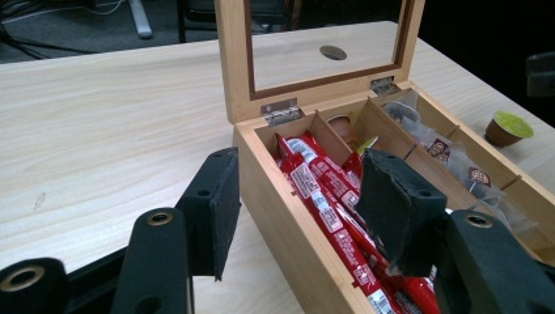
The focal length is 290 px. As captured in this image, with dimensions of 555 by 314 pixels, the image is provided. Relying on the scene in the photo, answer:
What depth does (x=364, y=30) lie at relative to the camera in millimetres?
283

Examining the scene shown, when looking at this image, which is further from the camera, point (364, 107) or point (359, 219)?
point (364, 107)

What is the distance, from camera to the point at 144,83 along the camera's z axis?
0.362m

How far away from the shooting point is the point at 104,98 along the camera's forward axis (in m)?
0.333

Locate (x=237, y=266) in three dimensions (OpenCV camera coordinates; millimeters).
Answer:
(-33, 91, 236)

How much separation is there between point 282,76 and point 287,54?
19mm

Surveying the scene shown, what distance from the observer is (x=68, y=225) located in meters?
0.233

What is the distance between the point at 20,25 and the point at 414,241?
199.6cm

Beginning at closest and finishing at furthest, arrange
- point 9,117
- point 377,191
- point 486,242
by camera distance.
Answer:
1. point 486,242
2. point 377,191
3. point 9,117

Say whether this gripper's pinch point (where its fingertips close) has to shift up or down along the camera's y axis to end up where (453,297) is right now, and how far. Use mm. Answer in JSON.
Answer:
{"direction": "down", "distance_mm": 25}

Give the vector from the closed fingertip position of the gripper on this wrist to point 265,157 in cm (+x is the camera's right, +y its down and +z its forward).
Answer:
(-1.9, -0.7, 10.6)

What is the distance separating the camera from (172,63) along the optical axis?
400mm

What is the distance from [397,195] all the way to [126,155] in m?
0.280

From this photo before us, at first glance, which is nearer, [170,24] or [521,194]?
[521,194]

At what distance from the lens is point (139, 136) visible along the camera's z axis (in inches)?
12.01

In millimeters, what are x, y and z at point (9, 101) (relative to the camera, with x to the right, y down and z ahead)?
(-290, -60, 305)

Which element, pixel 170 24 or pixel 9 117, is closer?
pixel 9 117

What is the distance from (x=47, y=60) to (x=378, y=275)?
0.445 meters

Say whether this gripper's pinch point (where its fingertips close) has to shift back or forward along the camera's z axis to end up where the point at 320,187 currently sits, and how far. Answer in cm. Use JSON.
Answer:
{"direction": "forward", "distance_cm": 9.5}

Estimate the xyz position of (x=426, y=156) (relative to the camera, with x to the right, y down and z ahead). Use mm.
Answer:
(136, -1, 259)

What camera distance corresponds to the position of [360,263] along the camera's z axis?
18.3 cm

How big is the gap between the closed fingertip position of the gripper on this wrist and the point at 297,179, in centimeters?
10.1

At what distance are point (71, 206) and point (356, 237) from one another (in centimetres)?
23.8

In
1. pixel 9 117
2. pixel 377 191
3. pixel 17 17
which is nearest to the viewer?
pixel 377 191

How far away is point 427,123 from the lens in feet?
1.050

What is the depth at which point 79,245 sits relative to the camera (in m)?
0.224

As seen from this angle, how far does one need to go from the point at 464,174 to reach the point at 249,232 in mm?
212
